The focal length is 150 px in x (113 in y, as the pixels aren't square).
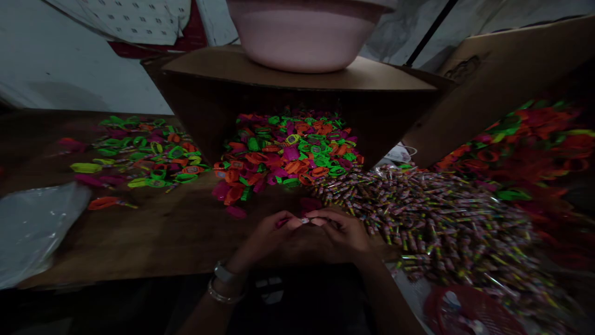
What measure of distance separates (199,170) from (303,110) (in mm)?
595

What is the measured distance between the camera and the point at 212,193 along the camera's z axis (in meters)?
0.42

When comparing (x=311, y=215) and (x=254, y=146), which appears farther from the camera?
(x=254, y=146)

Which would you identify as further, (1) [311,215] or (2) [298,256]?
(2) [298,256]

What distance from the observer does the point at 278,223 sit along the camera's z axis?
26.5 cm

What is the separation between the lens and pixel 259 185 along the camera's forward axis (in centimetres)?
45.1

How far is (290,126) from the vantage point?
23.66 inches

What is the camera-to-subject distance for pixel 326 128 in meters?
0.60

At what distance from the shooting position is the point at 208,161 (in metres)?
0.46

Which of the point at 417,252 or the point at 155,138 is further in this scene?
the point at 155,138

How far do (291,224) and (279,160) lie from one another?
281mm

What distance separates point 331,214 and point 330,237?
4.7cm

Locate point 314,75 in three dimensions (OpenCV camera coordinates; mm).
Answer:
(52, -293, 347)

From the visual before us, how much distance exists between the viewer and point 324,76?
1.114ft

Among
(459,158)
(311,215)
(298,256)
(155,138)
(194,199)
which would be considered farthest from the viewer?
(155,138)

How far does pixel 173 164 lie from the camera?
18.96 inches

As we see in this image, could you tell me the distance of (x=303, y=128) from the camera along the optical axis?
58.8cm

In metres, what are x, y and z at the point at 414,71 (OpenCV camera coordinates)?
(0.293, -0.306, 0.350)

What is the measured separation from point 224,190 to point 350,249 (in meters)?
0.36

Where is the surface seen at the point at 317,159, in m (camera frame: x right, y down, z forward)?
(0.082, -0.038, 0.477)

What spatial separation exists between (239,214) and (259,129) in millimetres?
389

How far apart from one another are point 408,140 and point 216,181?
3.210 ft

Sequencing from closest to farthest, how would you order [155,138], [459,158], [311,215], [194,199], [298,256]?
1. [311,215]
2. [298,256]
3. [194,199]
4. [459,158]
5. [155,138]
